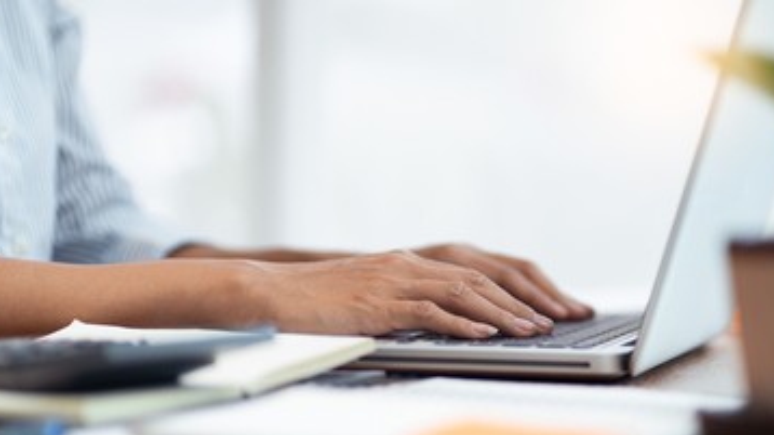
the laptop keyboard camera depth (cm): 114.6
the white paper seen at (437,410) camera depth (cm): 92.8
pixel (340,295) camera depth (cm): 115.4
pixel (210,314) camera depth (cm): 115.4
pixel (762,353) camera depth (cm): 87.1
